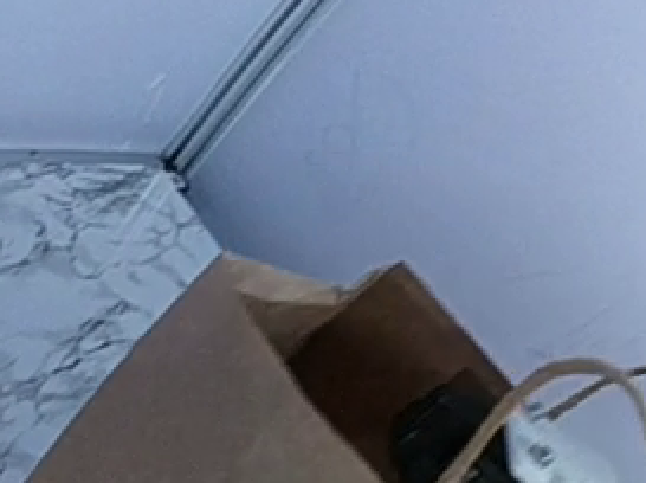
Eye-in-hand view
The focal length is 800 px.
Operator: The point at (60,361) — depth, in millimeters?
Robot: approximately 589 mm
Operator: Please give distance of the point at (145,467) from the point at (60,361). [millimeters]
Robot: approximately 385 mm
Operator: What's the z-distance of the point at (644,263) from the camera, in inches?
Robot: approximately 27.2 in
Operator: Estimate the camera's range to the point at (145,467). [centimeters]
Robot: approximately 23.4 cm
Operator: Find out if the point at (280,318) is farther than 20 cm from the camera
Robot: yes
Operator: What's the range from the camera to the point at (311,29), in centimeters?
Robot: approximately 86.9 cm
